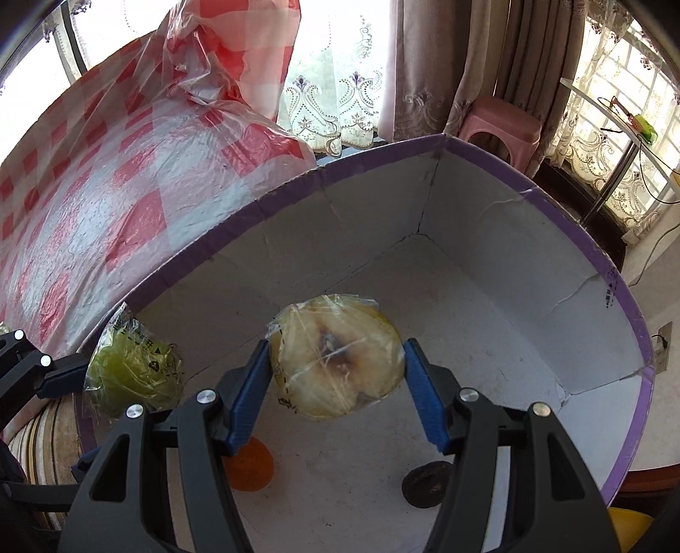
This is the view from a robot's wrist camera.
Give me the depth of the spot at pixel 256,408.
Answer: 87 millimeters.
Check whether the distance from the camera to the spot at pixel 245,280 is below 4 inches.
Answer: No.
